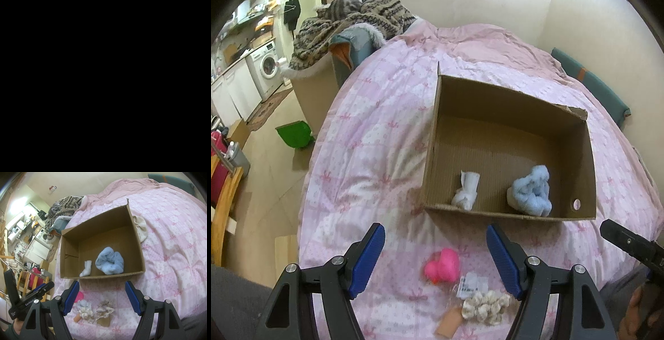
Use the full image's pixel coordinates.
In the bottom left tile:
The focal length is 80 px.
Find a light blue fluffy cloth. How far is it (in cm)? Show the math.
Location: (110, 263)
Edges: (98, 255), (123, 270)
Apparent size = sqrt((123 - 98)^2 + (270 - 255)^2) = 29 px
Real size: about 8.8 cm
Distance = focal length * real size / apparent size = 80 * 8.8 / 29 = 24.3 cm
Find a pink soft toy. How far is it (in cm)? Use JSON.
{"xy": [80, 296], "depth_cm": 27.1}
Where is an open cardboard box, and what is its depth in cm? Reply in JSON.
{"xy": [137, 239], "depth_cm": 15.8}
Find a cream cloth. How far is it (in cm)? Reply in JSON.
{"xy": [141, 229], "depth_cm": 28.0}
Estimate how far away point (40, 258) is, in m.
2.010
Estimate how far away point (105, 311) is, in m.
0.197
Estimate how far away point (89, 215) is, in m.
0.640
